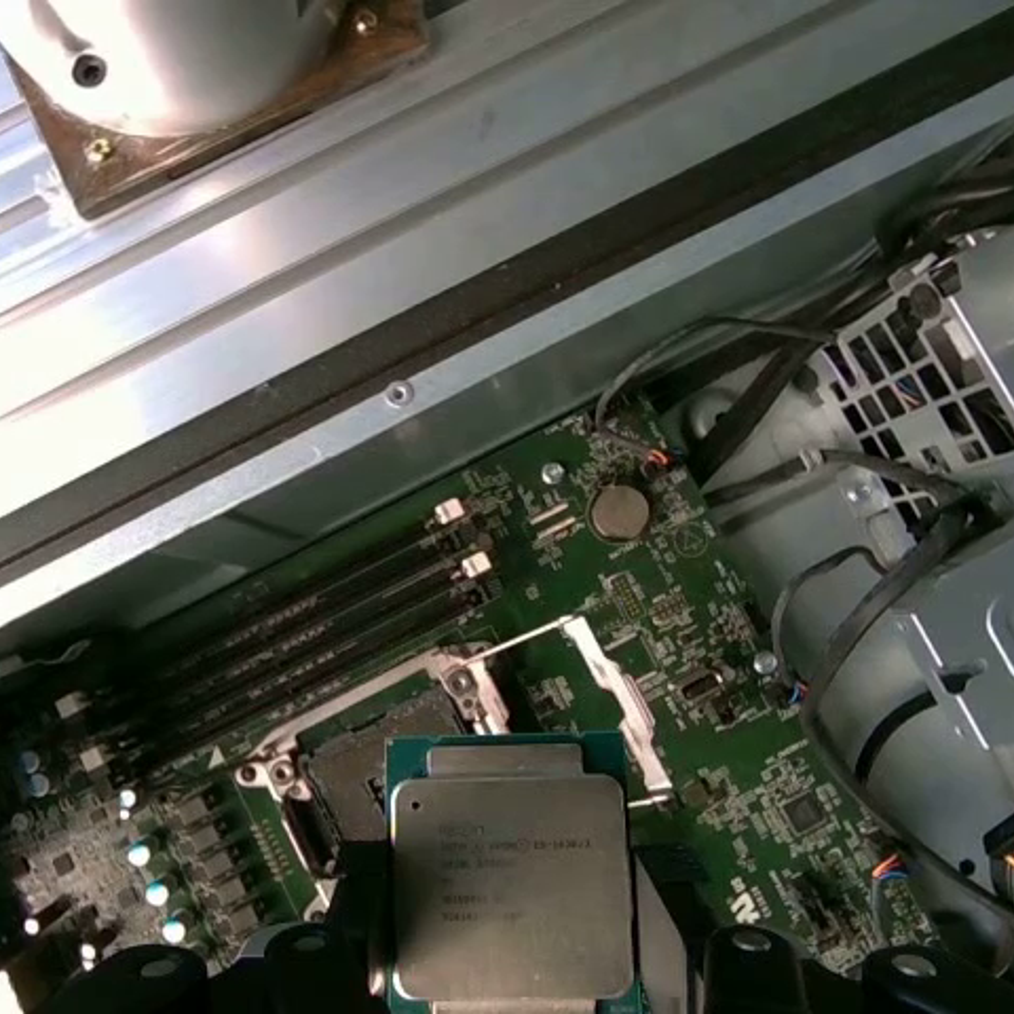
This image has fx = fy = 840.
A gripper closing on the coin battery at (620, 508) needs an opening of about 0.8 inches.
